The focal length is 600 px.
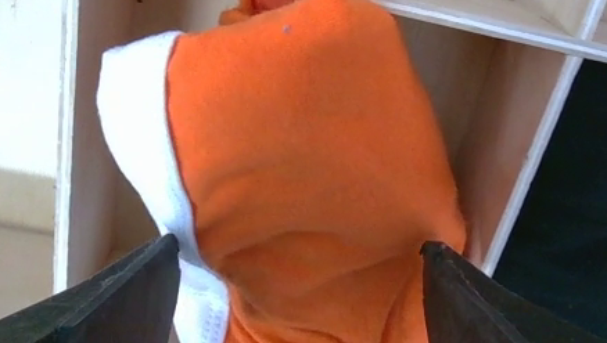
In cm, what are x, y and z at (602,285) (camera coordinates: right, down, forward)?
(8.0, 3.1, 15.8)

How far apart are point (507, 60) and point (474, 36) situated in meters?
0.015

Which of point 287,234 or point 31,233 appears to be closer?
point 287,234

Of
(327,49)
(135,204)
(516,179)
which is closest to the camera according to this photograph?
(327,49)

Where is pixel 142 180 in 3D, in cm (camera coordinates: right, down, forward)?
(-3.6, 0.2, 13.6)

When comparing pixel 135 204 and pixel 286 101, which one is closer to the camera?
pixel 286 101

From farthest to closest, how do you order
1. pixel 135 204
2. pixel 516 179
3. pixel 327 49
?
pixel 135 204
pixel 516 179
pixel 327 49

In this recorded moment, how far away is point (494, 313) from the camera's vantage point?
9.3 centimetres

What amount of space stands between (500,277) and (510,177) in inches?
1.21

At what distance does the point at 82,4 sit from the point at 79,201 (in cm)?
5.3

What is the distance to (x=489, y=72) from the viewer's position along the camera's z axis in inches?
7.04

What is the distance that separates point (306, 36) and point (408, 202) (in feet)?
0.146

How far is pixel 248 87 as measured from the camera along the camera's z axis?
0.125 meters

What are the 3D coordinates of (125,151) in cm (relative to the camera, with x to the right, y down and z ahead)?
(-4.0, -0.4, 13.5)

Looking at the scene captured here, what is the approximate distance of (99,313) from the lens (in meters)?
0.098

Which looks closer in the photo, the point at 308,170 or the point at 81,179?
the point at 308,170

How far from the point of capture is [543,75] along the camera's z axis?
0.461 feet

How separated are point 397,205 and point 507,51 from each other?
61mm

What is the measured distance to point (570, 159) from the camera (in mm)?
142

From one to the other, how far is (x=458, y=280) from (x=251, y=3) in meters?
0.081

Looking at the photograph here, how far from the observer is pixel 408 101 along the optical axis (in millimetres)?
134

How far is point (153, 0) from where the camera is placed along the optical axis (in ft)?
0.569

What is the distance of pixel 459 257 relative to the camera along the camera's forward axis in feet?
0.410
